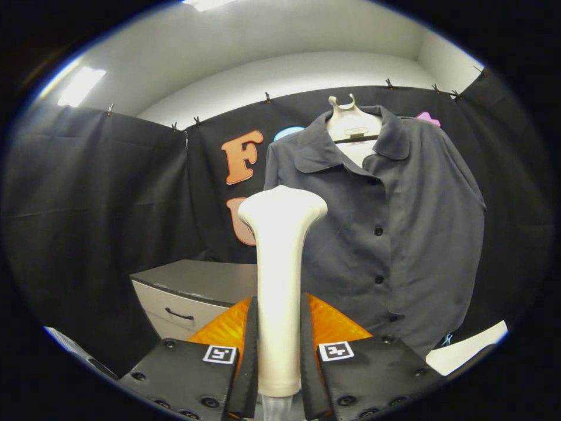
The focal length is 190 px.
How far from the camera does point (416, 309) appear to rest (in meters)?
0.253

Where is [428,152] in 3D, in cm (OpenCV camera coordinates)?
(28.8, -13.4, 27.5)

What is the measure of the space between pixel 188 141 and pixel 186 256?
3.146 ft

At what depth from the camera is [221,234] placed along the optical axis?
46.80 inches

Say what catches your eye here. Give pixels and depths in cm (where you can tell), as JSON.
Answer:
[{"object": "dark grey button-front collared shirt", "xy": [395, 234], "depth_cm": 28.7}, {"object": "drawer", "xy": [172, 305], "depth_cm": 42.3}, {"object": "pale hanger", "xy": [352, 126]}, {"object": "black cloth wall", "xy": [92, 199]}]

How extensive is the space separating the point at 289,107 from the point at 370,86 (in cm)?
56.7

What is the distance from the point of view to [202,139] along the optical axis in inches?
47.91

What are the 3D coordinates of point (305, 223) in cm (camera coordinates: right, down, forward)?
(2.3, 1.4, 17.2)

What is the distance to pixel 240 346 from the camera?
6.8cm

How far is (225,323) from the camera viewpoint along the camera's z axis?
0.295 ft

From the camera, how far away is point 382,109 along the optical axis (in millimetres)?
306

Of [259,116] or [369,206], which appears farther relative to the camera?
[259,116]

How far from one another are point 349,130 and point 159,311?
803mm

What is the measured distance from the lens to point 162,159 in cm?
104.7

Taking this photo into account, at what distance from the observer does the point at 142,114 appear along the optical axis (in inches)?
95.28

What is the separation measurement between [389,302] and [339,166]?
1.004 ft

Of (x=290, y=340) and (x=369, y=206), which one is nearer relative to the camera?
(x=290, y=340)

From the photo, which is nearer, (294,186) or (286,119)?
(294,186)
